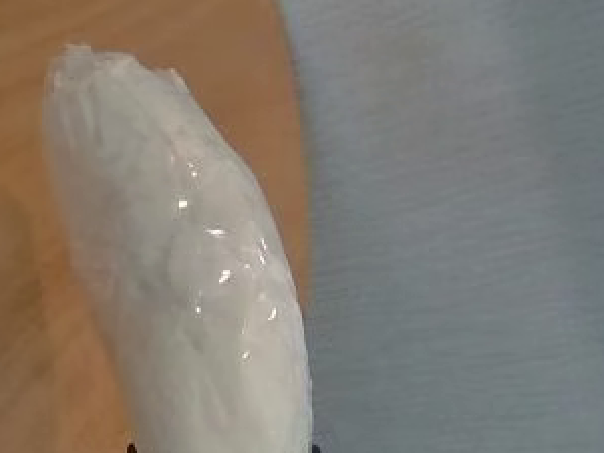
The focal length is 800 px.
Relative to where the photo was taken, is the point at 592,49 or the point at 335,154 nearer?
the point at 592,49

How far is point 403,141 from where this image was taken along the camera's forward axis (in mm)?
475

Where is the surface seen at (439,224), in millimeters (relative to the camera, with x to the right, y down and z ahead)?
(78, -1, 478)

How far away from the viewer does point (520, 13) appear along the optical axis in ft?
1.439

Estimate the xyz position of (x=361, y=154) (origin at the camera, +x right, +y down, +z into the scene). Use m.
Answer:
(0.034, -0.043, 0.487)

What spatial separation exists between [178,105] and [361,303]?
1.161ft

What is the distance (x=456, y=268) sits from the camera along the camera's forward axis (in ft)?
1.572

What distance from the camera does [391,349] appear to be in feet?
1.655

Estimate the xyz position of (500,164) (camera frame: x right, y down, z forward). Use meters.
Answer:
(0.106, -0.034, 0.458)

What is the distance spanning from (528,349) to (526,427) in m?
0.048

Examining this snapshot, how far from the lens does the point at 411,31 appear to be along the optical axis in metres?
0.461

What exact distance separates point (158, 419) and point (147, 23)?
0.808ft

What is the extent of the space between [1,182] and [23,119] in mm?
28

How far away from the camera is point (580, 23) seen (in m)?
0.429

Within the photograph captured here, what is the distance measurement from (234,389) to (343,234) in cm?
36.2

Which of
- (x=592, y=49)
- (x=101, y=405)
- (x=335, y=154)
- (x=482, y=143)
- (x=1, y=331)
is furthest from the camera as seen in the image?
(x=335, y=154)

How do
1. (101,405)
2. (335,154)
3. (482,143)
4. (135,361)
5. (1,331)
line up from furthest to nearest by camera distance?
1. (335,154)
2. (482,143)
3. (101,405)
4. (1,331)
5. (135,361)

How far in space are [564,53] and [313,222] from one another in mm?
169

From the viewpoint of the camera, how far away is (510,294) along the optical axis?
1.542 feet

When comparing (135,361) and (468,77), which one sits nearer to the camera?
(135,361)

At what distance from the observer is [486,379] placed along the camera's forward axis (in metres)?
0.485

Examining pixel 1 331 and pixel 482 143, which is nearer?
pixel 1 331

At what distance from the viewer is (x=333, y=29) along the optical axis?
47.8 centimetres
